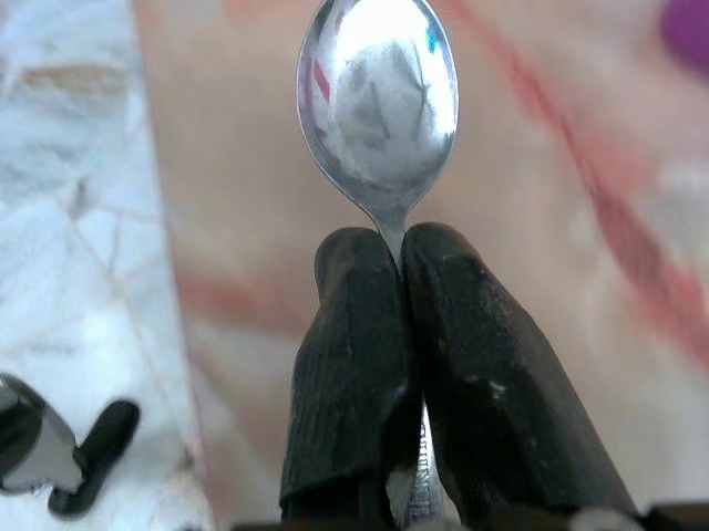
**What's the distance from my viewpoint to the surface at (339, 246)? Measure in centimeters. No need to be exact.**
9

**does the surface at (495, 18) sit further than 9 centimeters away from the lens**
yes

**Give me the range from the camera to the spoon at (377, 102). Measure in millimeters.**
105

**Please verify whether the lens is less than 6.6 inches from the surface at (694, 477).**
yes

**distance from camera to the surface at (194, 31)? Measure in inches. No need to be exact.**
7

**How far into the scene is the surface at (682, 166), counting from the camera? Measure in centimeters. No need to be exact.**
15

